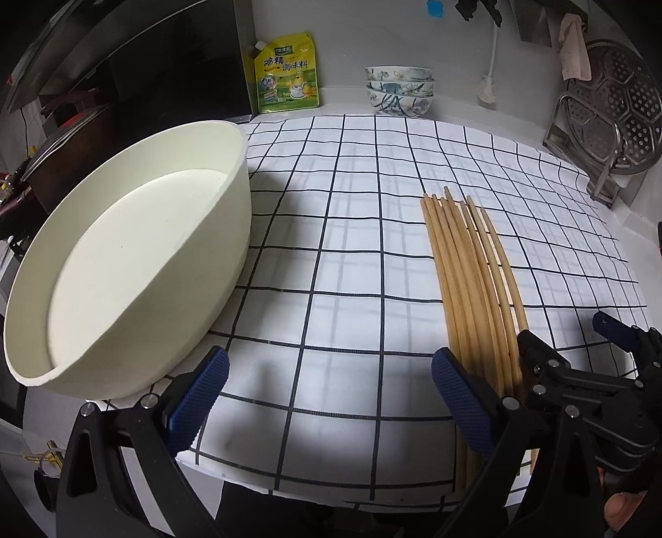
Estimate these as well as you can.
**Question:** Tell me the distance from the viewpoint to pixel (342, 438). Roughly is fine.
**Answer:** 0.11 m.

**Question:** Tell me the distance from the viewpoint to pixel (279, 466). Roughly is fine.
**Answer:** 0.10 m.

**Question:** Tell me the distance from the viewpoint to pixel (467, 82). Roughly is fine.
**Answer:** 0.35 m.

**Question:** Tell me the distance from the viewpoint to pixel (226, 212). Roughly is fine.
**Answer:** 0.12 m.

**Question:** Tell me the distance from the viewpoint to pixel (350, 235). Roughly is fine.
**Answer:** 0.20 m.

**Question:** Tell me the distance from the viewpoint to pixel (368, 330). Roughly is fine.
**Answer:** 0.15 m.

